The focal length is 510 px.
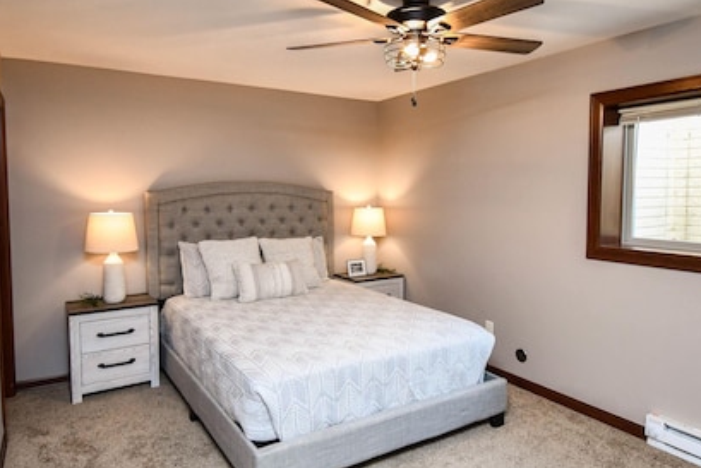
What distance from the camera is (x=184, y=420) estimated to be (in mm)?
3365

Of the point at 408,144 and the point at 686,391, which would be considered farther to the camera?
the point at 408,144

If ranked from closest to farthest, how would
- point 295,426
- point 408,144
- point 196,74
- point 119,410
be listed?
1. point 295,426
2. point 119,410
3. point 196,74
4. point 408,144

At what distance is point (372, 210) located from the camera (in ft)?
16.8

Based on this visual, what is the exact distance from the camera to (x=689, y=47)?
2.74 metres

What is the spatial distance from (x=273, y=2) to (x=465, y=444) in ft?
8.74

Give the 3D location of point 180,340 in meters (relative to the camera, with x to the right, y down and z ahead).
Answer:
(-1.17, 0.73, 3.61)

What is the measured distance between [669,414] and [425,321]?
59.3 inches

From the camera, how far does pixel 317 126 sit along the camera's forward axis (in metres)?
5.00

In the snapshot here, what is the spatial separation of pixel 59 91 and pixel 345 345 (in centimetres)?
291

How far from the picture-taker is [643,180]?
3216mm

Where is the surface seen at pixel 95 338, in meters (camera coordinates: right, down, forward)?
(-1.80, 0.74, 3.70)

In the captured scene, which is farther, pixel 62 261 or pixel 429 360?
pixel 62 261

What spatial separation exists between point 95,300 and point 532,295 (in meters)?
3.25

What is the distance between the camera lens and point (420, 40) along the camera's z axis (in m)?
2.35

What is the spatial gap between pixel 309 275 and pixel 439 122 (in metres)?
1.79

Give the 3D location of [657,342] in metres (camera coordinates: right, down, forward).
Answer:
(1.83, 0.64, 2.99)

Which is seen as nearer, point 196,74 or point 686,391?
point 686,391

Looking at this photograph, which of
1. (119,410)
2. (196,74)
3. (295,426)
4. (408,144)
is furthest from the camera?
(408,144)

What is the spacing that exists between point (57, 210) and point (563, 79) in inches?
150

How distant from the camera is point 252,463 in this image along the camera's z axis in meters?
2.40

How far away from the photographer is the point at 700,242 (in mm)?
2933

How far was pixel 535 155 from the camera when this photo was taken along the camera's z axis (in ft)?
12.0
